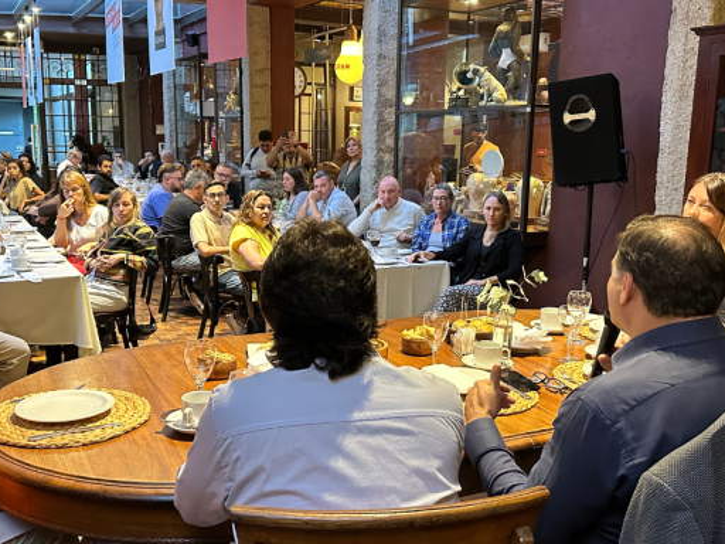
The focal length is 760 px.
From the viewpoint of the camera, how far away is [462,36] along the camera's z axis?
21.8 ft

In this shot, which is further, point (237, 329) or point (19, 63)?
point (19, 63)

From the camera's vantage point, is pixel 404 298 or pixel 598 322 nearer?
pixel 598 322

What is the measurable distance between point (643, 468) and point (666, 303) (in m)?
0.33

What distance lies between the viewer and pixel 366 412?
1315 mm

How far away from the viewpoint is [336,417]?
51.1 inches

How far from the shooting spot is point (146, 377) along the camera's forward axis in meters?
2.28

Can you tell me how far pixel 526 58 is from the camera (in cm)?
579

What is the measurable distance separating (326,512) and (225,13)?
4.84 meters

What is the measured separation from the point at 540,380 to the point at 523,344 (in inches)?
13.4

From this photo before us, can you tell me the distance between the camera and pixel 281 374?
1350 mm

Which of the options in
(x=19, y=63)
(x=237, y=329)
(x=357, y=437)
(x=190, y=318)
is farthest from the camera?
(x=19, y=63)

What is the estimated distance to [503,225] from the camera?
5.17 meters

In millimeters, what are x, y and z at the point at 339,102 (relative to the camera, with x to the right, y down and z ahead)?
(-450, -3249, 14516)

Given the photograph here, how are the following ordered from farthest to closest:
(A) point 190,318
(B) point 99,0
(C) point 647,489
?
(B) point 99,0
(A) point 190,318
(C) point 647,489

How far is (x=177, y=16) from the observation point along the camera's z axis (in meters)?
13.7

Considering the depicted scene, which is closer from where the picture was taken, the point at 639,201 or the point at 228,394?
the point at 228,394

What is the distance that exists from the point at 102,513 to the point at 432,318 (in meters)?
1.19

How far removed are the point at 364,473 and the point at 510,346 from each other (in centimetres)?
135

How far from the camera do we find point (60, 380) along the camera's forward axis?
7.34ft

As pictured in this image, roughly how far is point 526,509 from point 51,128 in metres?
18.7

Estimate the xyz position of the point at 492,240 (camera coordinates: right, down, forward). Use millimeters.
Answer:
(887, -218, 5180)

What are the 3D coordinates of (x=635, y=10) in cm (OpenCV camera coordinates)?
(175, -168, 486)
